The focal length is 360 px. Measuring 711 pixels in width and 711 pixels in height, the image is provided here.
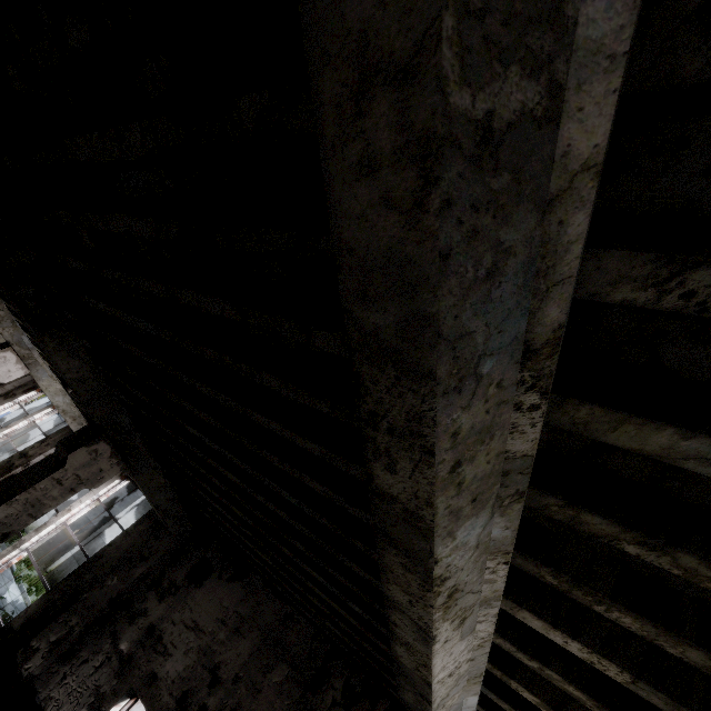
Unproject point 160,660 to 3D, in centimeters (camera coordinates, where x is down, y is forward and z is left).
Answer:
(515, 600, 329)

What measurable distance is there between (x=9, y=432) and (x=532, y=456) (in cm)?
1636

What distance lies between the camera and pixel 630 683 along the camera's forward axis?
1.83 meters

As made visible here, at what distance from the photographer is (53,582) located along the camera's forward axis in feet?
57.6

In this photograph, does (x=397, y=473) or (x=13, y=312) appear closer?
(x=397, y=473)

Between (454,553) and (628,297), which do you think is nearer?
(628,297)

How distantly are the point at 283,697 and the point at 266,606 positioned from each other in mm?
1367

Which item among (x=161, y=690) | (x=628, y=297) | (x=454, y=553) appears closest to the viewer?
(x=628, y=297)

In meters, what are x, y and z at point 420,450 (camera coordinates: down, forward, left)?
(0.27, 1.01, -0.19)

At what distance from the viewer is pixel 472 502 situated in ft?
4.08

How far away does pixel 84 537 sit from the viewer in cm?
2188

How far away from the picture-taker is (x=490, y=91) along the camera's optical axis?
59cm

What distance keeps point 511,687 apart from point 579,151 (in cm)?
357

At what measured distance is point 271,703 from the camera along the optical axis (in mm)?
5387

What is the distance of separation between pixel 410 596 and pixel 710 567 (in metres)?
1.10

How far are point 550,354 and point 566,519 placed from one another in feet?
3.19

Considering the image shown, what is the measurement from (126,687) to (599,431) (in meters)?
8.19

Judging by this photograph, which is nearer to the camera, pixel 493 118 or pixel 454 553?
pixel 493 118

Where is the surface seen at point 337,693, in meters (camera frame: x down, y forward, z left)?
(5.14, 5.40, 0.28)

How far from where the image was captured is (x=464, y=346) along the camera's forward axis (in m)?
0.84

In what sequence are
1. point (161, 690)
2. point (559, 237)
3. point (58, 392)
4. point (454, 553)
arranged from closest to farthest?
point (559, 237)
point (454, 553)
point (161, 690)
point (58, 392)

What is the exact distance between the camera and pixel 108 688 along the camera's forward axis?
18.9ft

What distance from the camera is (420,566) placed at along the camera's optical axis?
136cm
